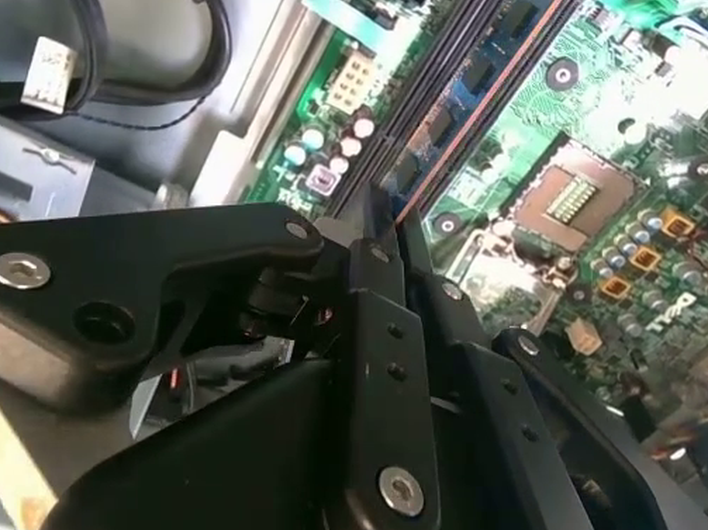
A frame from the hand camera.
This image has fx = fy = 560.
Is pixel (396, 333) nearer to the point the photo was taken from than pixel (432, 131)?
yes

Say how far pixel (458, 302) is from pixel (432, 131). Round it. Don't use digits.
ten centimetres

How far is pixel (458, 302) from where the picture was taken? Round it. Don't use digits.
twelve centimetres

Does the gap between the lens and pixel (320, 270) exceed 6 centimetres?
yes

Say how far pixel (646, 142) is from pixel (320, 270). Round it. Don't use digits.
seventeen centimetres

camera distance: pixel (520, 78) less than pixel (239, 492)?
no

